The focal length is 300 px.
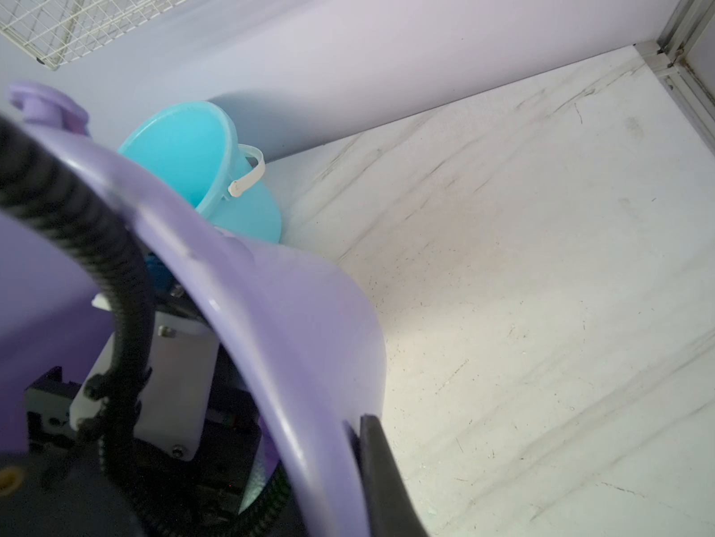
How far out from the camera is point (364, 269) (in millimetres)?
447

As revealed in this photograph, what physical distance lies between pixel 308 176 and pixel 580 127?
1.366ft

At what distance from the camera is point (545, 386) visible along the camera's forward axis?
0.341 m

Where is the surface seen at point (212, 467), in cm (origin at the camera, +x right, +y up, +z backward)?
(-6.7, -8.6, -13.8)

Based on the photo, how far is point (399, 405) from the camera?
373mm

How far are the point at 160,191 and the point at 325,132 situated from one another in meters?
0.534

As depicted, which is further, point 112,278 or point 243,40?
point 243,40

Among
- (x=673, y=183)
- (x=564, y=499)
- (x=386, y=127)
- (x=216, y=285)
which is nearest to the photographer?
(x=216, y=285)

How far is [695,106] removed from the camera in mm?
404

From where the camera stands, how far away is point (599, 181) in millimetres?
400

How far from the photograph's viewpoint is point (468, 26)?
430mm

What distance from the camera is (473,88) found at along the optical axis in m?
0.511

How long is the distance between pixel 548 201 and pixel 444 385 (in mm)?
263

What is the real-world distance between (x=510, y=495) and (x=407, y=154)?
0.435 meters

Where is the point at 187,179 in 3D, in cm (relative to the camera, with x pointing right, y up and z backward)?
(-27.5, 13.4, -47.0)

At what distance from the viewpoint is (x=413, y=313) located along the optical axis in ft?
1.332

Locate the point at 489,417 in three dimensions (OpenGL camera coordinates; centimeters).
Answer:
(14.6, -15.4, -34.5)

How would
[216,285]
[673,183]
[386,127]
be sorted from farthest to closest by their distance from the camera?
[386,127] → [673,183] → [216,285]

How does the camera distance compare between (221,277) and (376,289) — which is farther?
(376,289)

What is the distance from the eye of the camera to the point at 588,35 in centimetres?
45.9

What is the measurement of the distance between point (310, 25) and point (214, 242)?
17.92 inches

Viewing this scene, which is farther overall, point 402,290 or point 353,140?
point 353,140

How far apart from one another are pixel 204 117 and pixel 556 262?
0.489m
